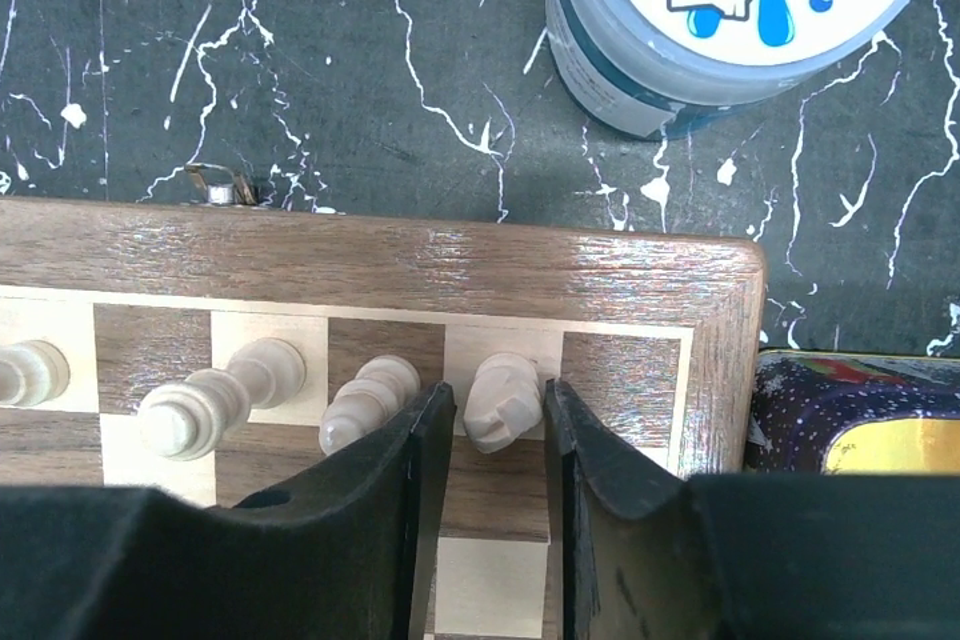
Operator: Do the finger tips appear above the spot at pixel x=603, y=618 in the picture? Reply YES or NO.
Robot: YES
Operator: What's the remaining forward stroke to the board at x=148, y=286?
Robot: 2.1 centimetres
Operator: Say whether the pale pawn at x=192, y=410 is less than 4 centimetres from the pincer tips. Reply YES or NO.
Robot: NO
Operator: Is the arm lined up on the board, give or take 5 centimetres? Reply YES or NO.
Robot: NO
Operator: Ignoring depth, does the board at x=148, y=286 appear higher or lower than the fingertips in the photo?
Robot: higher
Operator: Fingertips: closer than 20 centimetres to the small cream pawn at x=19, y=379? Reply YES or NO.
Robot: YES
